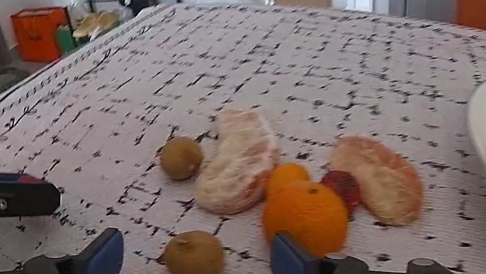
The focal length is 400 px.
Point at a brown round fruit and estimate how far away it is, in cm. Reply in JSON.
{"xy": [191, 257], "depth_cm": 17.5}
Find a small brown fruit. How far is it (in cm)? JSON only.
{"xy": [182, 153], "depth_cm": 23.9}
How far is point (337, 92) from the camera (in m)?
0.297
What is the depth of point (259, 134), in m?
0.244
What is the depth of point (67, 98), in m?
0.355
